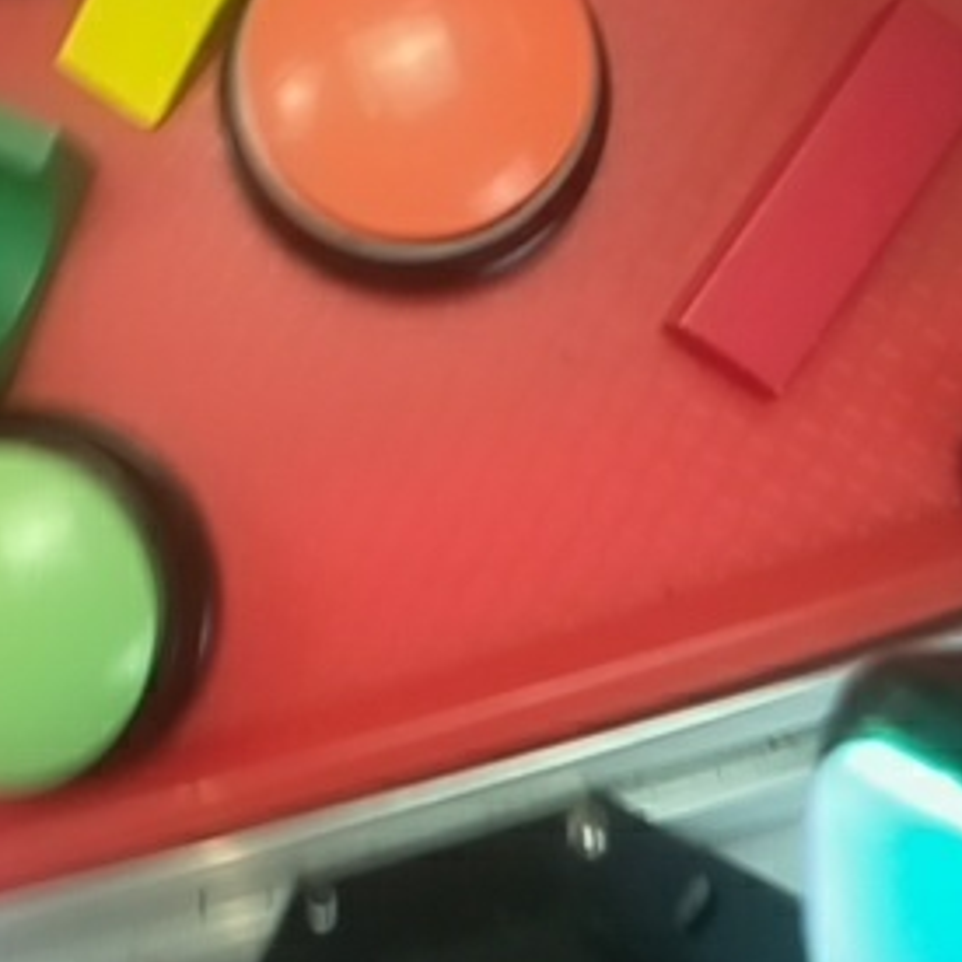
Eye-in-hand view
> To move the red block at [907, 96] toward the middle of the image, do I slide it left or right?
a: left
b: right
a: left
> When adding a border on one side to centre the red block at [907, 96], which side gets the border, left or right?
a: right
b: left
a: right
